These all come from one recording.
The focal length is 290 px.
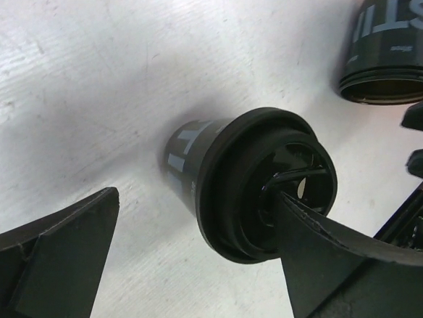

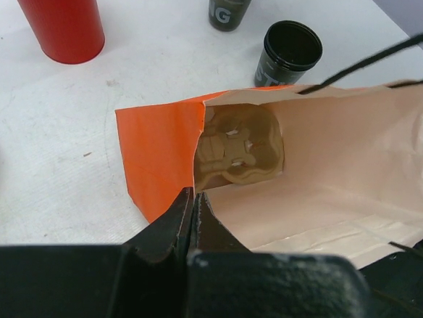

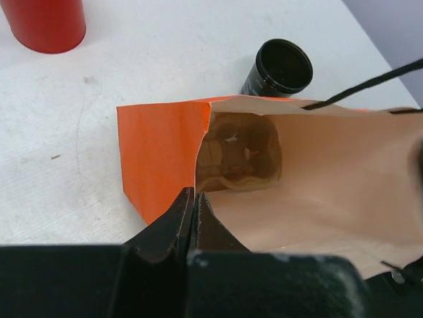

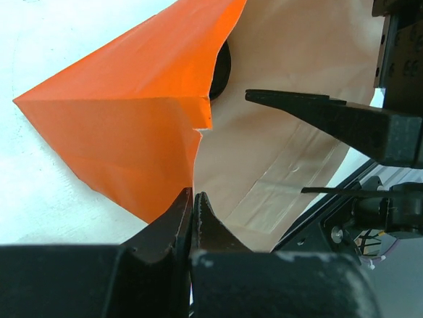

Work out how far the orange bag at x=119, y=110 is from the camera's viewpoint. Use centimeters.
about 14.6 centimeters
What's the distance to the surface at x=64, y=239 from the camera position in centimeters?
about 31.9 centimeters
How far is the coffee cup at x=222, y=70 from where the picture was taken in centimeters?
about 31.6 centimeters
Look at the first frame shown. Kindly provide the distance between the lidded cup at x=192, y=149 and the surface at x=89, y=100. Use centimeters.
about 8.1 centimeters
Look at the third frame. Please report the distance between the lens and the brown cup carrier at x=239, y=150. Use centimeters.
about 43.3 centimeters
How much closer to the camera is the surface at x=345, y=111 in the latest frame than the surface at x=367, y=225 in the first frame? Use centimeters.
25.5 centimeters
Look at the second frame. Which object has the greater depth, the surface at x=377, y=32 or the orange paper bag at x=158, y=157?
the surface at x=377, y=32
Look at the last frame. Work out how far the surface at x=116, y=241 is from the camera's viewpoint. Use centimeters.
about 34.6 centimeters
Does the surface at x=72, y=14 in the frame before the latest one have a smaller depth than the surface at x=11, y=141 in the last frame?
no
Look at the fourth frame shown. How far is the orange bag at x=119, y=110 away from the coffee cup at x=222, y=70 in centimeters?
about 19.4 centimeters
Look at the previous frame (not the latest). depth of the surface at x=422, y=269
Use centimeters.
about 49.6 centimeters
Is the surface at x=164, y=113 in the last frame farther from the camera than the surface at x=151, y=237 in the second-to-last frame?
yes
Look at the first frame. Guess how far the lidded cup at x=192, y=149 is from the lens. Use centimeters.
about 17.1 centimeters
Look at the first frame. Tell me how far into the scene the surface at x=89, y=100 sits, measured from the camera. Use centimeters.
about 19.0 centimeters
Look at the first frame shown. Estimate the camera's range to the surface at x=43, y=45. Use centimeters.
about 17.1 centimeters
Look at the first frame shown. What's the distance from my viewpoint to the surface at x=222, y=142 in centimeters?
about 13.7 centimeters
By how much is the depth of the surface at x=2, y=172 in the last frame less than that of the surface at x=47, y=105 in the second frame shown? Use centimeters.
13.1 centimeters
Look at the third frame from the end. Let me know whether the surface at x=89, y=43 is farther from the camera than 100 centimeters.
no
